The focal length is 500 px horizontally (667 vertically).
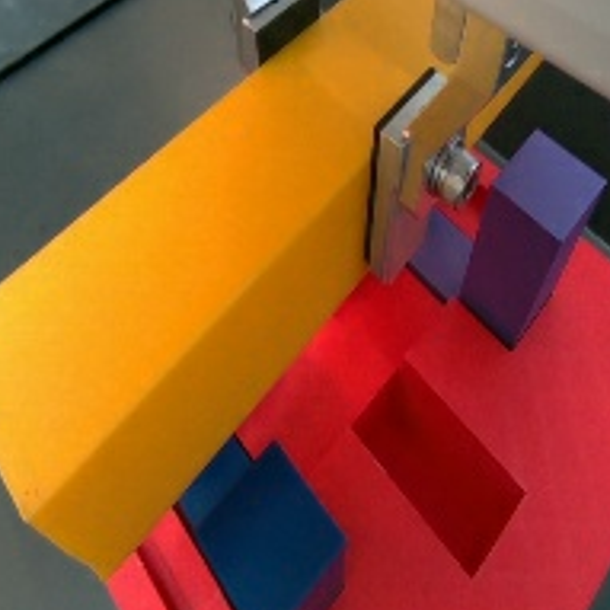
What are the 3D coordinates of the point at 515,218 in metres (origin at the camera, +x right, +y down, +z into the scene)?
(0.077, -0.024, 0.180)

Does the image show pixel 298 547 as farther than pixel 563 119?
No

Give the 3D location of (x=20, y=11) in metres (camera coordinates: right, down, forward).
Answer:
(-0.224, -0.174, 0.390)

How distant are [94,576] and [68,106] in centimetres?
25.9

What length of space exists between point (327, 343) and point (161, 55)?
257mm

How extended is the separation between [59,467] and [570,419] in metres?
0.191

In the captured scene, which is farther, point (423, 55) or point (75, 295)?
point (423, 55)

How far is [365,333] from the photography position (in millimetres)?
232

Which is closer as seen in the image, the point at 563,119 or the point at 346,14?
the point at 346,14

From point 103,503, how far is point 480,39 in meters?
0.096

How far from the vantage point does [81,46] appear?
40.0 cm

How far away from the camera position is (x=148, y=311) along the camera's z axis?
0.091 meters

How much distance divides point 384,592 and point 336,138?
0.411 ft

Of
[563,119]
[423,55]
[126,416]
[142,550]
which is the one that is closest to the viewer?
[126,416]

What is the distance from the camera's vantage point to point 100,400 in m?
0.083

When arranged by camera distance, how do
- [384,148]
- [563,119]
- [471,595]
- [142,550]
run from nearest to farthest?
[384,148]
[471,595]
[142,550]
[563,119]

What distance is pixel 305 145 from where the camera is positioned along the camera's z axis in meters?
0.112

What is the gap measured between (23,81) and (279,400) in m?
0.311

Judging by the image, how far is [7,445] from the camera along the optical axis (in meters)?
0.079

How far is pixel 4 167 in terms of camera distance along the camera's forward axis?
348 millimetres

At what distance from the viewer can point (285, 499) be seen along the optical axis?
0.139 m

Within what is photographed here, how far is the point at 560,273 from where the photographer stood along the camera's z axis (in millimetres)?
209

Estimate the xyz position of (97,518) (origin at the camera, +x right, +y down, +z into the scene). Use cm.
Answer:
(-3.7, 2.9, 8.9)
